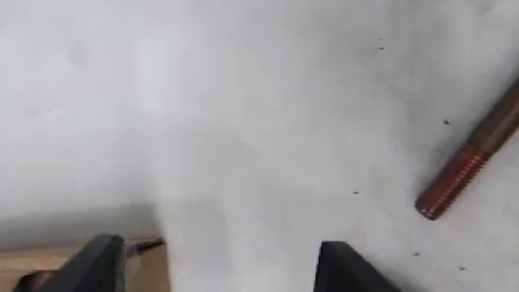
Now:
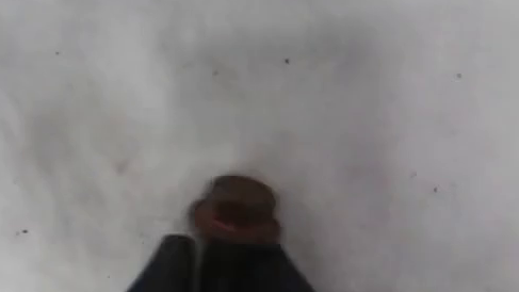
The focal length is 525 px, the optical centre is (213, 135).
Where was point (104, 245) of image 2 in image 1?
[440, 68]
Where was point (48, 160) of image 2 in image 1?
out of view
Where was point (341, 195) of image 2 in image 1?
out of view
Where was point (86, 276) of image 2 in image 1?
[417, 89]
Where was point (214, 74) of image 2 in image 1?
out of view
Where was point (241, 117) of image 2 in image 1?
out of view
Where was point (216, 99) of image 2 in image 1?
out of view
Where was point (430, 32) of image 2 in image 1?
out of view
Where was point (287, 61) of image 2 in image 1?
out of view
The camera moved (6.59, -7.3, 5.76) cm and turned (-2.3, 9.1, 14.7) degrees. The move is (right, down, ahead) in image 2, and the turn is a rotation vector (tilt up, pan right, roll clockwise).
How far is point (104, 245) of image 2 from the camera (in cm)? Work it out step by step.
Same point in image 1: (440, 68)
Lens distortion: small
With the camera's turn undone = (440, 68) rotated by (2.3, -9.1, -14.7) degrees = (323, 8)
Shift in y = 8 - 245 = -237 px
Pixels from centre = 8 - 135 = -127 px
Depth = (focal length × move down - pixels from centre × move ahead) / shift = (525 × (-7.3) - (-127) × 5.76) / (-237) = (-3832.5 - (-731.52)) / (-237) = -3100.98 / (-237) = 13.1 cm
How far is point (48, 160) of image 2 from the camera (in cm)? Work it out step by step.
Same point in image 1: out of view, so can't triangulate
Depth by eye ≈ 13.1 cm
